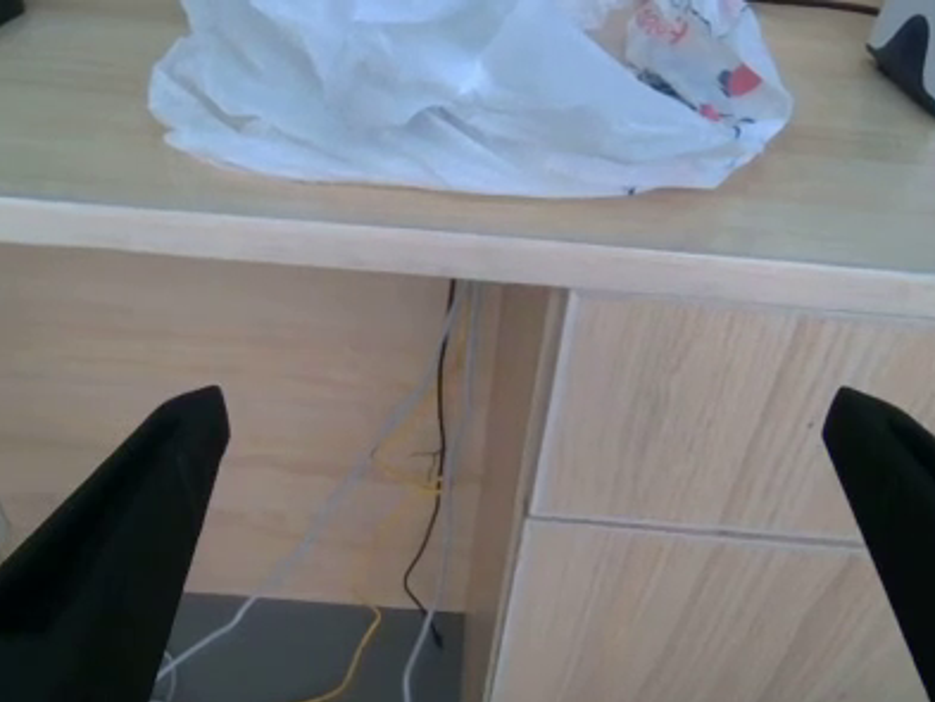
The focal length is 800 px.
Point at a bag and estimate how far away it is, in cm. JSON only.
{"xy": [467, 96], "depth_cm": 25.0}
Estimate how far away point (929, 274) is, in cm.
29.6
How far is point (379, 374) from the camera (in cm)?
96.7
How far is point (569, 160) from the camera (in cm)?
29.3
